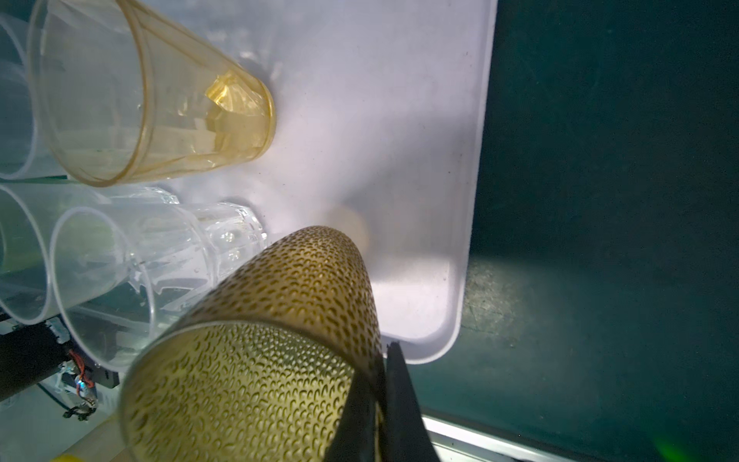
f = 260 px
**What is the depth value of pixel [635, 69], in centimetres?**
That's 13 cm.

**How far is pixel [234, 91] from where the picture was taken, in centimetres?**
Its depth is about 15 cm.

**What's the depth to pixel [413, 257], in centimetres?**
Pixel [413, 257] sits about 17 cm away.

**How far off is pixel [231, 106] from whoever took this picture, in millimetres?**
144 mm.

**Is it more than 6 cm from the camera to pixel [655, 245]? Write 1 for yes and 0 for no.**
1

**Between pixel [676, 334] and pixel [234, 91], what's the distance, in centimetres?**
The distance is about 27 cm.

